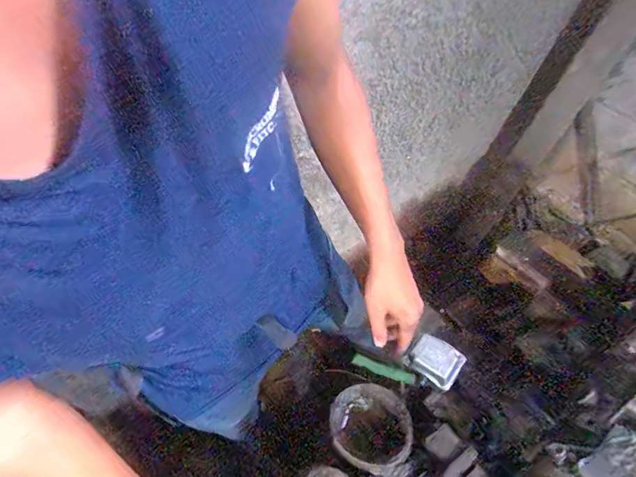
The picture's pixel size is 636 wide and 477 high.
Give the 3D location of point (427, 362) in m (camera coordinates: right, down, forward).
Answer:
(0.184, 0.207, 0.649)

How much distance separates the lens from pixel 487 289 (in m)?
0.830

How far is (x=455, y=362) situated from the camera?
635 mm

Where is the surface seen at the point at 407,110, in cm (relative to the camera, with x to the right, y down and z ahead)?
(24.0, -34.3, 103.9)

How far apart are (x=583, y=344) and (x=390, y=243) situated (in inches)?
16.63

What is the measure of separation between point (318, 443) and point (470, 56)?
979 mm

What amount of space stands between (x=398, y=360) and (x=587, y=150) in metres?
1.282

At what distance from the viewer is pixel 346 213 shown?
722 millimetres

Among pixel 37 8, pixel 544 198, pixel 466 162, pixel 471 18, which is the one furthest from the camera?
pixel 544 198

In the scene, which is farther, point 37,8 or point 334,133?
point 334,133

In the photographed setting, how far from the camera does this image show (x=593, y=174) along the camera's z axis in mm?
1455

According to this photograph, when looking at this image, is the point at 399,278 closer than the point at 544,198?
Yes

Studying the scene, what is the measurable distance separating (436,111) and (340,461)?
91.4 cm

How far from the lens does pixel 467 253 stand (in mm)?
871

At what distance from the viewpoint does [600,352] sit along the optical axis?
0.594 m

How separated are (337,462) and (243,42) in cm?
56.7

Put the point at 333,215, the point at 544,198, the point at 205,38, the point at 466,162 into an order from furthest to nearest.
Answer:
1. the point at 544,198
2. the point at 466,162
3. the point at 333,215
4. the point at 205,38

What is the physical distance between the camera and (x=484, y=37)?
997 mm

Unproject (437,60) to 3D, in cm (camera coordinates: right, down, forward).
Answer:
(29.5, -43.9, 95.5)

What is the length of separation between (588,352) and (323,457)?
44.6cm

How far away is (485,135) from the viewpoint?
4.645ft

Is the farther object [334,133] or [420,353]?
[420,353]

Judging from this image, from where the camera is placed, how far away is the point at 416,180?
4.445 ft
